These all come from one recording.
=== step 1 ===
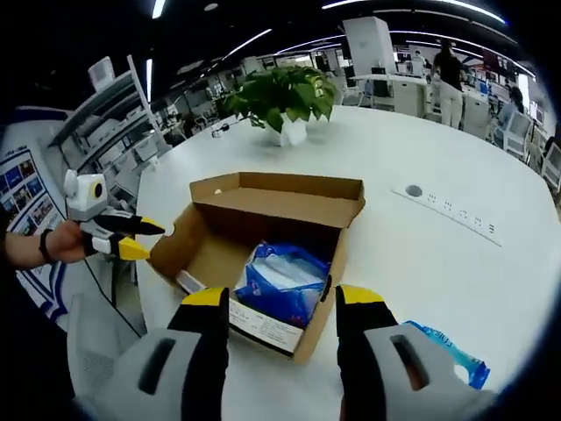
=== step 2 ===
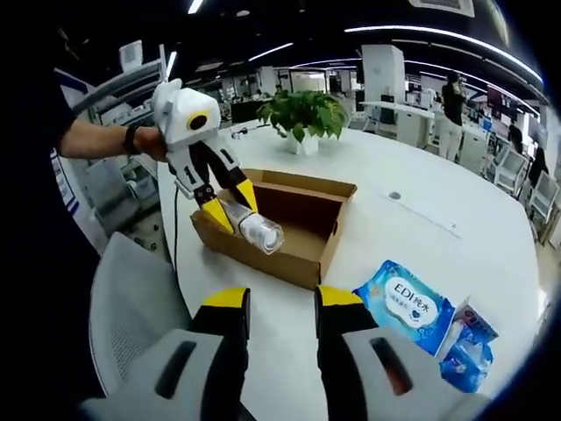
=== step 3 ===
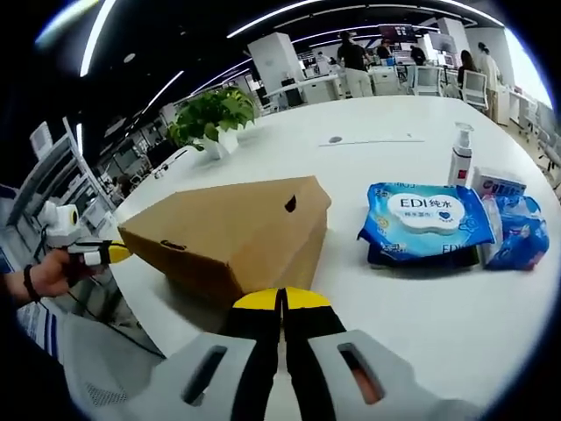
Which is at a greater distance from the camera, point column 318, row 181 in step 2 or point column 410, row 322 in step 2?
point column 318, row 181 in step 2
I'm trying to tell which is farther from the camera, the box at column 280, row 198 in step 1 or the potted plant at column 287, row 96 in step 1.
potted plant
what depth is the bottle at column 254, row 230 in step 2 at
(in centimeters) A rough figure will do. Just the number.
19
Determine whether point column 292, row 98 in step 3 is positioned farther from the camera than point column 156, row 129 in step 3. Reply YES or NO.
NO
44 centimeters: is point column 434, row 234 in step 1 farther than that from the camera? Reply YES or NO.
NO
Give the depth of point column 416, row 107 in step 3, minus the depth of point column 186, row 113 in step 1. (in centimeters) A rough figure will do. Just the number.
-418
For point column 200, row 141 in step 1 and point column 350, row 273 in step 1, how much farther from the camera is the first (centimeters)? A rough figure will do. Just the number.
89
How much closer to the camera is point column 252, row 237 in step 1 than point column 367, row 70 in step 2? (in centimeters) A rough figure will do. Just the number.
343
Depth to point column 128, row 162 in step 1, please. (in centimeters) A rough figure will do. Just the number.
156
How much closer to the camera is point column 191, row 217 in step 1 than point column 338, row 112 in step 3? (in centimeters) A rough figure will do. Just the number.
34
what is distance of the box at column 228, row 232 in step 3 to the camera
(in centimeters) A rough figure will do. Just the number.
12
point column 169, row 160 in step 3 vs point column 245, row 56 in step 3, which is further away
point column 245, row 56 in step 3
